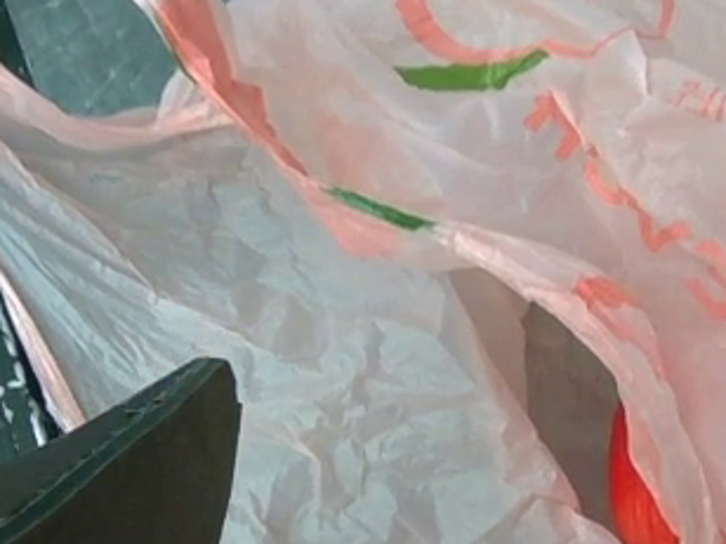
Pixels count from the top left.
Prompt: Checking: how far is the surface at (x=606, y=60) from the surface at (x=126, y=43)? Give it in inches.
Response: 9.0 inches

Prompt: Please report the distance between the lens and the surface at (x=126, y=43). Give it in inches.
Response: 15.7 inches

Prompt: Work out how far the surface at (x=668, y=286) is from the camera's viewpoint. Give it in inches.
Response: 8.2 inches

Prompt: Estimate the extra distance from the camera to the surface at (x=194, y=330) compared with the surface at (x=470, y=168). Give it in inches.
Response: 2.8 inches

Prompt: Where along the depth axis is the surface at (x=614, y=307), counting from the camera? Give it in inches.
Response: 7.1 inches

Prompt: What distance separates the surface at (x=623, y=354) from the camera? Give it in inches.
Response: 7.0 inches

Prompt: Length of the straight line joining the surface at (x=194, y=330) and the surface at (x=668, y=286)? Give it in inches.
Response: 5.7 inches

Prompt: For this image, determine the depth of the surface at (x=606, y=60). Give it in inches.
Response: 8.9 inches

